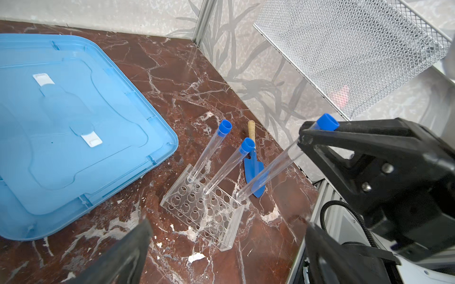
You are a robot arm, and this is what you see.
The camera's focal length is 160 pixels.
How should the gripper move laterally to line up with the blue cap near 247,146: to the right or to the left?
Right.

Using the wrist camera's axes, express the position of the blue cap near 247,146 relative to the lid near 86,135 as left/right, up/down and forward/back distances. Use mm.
Right by 263 millimeters, then down by 15 millimeters, then back by 59 millimeters.

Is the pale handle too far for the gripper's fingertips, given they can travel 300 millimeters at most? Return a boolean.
True

